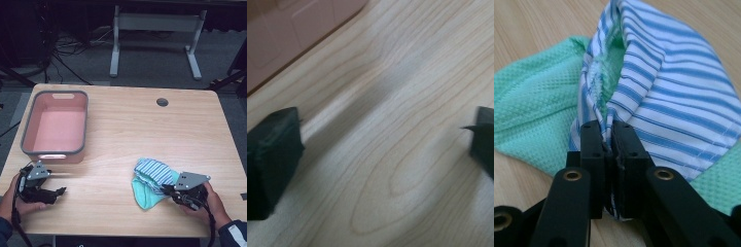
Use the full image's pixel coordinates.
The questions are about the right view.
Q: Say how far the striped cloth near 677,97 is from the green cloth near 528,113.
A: Estimated: 82 millimetres.
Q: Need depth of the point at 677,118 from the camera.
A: It's about 120 millimetres away.
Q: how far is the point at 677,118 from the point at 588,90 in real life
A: Straight line: 48 millimetres.
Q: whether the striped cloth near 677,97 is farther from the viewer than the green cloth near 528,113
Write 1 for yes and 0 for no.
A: 1
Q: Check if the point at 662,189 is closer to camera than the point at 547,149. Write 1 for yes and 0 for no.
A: 1
